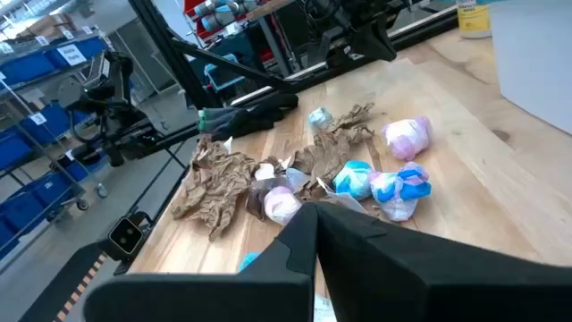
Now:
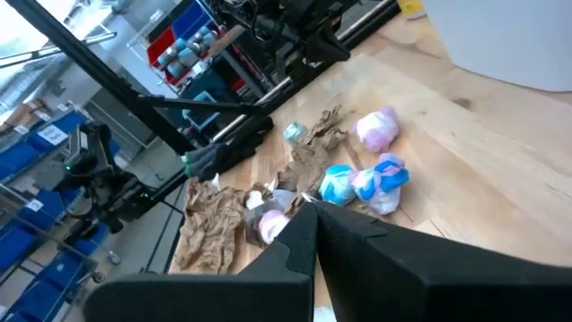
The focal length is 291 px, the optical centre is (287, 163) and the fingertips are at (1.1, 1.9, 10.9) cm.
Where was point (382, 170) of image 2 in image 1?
[406, 178]
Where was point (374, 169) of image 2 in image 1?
[398, 175]
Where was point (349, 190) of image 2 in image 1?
[366, 188]
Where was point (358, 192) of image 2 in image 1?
[375, 193]
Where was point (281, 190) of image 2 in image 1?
[294, 170]
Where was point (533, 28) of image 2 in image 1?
out of view
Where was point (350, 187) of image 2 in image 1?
[368, 185]
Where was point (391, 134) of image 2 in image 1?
[420, 146]
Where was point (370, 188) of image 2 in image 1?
[389, 191]
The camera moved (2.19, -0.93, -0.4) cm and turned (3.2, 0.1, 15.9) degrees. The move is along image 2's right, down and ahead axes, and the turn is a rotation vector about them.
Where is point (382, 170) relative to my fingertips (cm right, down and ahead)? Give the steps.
Match in image 1: (406, 178)
Lens distortion: small
With the camera's turn undone = (406, 178) rotated by (-3.2, -0.1, -15.9) degrees = (407, 161)
Parallax in x = 407 - 382 = 25 px
Pixels from centre = 407 - 287 = 120 px
Depth = (focal length · move right - pixels from centre · move ahead) / parallax = (291 · 2.19 - 120 · (-0.4)) / 25 = (637.29 - (-48)) / 25 = 685.29 / 25 = 27.4 cm
Right of the camera = (x - centre x) · depth / focal length = (382 - 287) · 27.4 / 291 = 8.9 cm
Down from the camera = (y - centre y) · depth / focal length = (170 - 163) · 27.4 / 291 = 0.7 cm
Offset = (right, down, depth) - fingertips = (8.9, 0.7, 27.4) - (1.1, 1.9, 10.9) = (7.8, -1.2, 16.5) cm
Would the fingertips close on that exact spot? no
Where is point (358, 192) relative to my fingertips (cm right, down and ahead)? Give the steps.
Match in image 1: (375, 193)
Lens distortion: small
With the camera's turn undone = (375, 193) rotated by (-3.2, -0.1, -15.9) degrees = (382, 184)
Parallax in x = 382 - 358 = 24 px
Pixels from centre = 382 - 287 = 95 px
Depth = (focal length · move right - pixels from centre · move ahead) / parallax = (291 · 2.19 - 95 · (-0.4)) / 24 = (637.29 - (-38)) / 24 = 675.29 / 24 = 28.1 cm
Right of the camera = (x - centre x) · depth / focal length = (358 - 287) · 28.1 / 291 = 6.9 cm
Down from the camera = (y - centre y) · depth / focal length = (192 - 163) · 28.1 / 291 = 2.8 cm
Offset = (right, down, depth) - fingertips = (6.9, 2.8, 28.1) - (1.1, 1.9, 10.9) = (5.8, 0.9, 17.2) cm
Would the fingertips close on that exact spot? no
